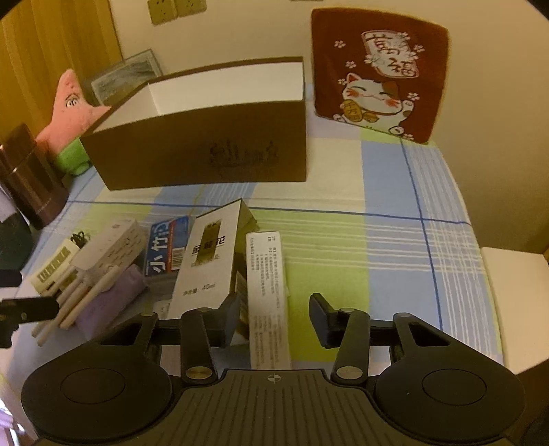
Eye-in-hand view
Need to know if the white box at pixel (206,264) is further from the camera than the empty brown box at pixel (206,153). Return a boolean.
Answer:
False
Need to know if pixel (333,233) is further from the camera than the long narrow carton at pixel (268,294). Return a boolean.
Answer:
True
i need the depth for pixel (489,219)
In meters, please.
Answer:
0.791
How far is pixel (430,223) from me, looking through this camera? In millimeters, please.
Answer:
276
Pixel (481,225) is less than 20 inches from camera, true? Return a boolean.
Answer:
False
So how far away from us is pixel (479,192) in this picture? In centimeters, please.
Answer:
71.4
